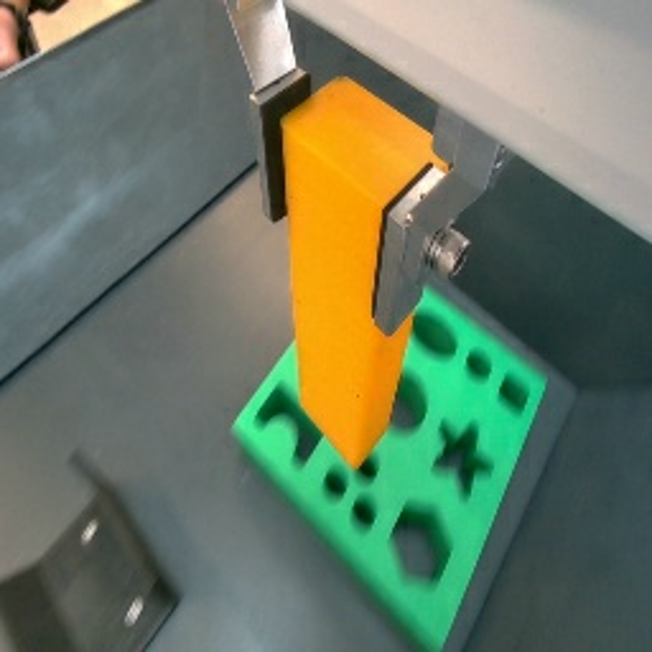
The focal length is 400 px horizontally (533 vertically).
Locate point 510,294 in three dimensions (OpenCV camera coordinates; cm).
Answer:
(22.9, -2.8, 47.2)

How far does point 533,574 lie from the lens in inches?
13.87

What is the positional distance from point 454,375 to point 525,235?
149 mm

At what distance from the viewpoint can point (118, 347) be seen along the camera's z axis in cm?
47.8

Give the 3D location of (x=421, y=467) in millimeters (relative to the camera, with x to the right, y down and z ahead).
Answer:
(96, 99, 370)

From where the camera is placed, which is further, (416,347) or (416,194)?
(416,347)

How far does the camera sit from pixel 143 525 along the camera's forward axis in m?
0.393

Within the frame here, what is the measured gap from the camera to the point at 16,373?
462 mm

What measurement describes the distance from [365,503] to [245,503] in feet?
0.409

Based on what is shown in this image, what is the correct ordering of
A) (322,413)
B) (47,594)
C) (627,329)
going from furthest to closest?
(627,329), (47,594), (322,413)

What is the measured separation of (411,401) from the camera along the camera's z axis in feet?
1.420

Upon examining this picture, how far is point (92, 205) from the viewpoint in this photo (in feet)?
1.637

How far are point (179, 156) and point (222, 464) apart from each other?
1.085 ft

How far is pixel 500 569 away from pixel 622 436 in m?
0.156

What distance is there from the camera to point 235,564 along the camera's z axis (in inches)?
14.95

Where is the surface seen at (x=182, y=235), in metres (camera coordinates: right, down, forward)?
(-0.190, -0.095, 0.553)

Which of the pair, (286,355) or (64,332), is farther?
(64,332)

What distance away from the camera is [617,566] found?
1.037ft

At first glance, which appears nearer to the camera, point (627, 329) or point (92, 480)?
point (92, 480)

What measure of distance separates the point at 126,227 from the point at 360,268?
0.473 metres

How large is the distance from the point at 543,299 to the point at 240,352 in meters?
0.354

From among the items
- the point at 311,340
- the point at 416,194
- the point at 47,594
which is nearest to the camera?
the point at 416,194

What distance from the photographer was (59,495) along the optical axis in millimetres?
404
